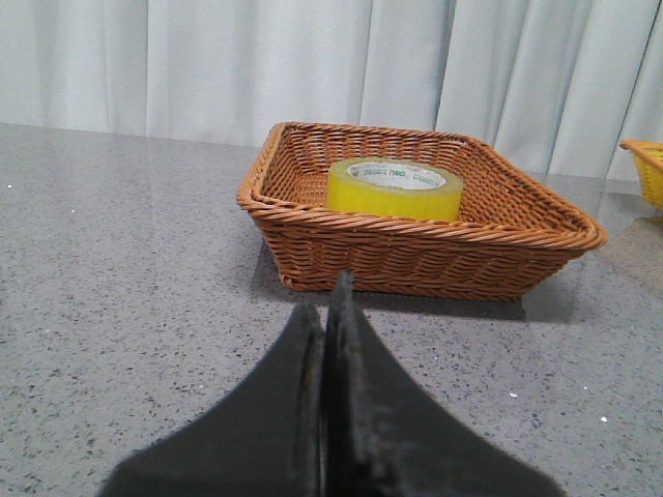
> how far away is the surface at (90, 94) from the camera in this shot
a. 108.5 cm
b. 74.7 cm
b. 74.7 cm
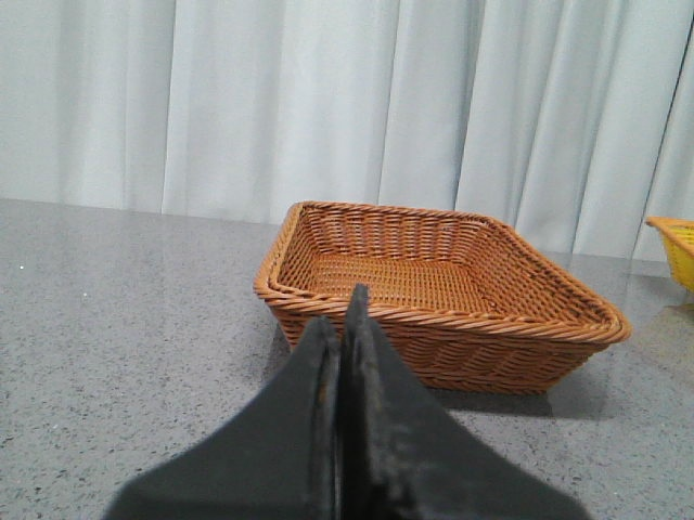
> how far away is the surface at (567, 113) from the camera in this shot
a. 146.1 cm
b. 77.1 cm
b. 77.1 cm
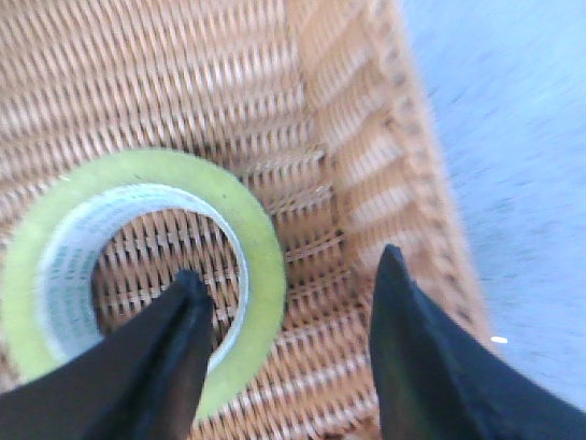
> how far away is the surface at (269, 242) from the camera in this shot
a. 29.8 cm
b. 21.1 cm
b. 21.1 cm
